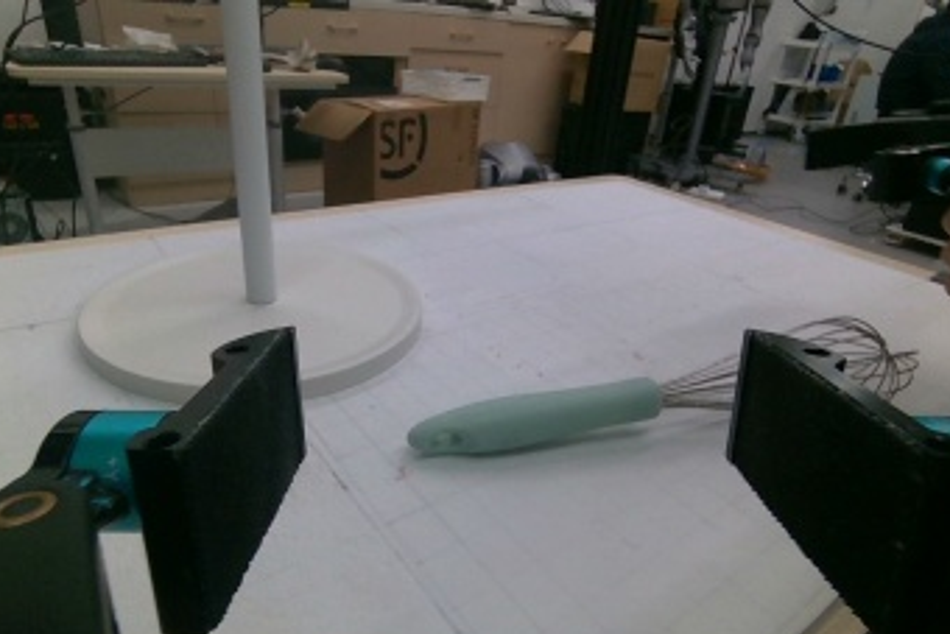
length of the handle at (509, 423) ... 12.8 cm
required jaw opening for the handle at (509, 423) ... 2.3 cm
